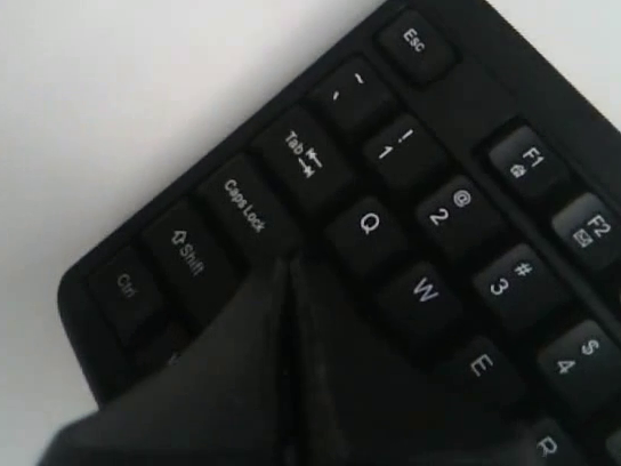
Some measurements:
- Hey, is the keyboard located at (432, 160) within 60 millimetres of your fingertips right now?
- Yes.
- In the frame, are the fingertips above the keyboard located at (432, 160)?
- No.
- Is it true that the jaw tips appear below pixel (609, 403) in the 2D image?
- No.
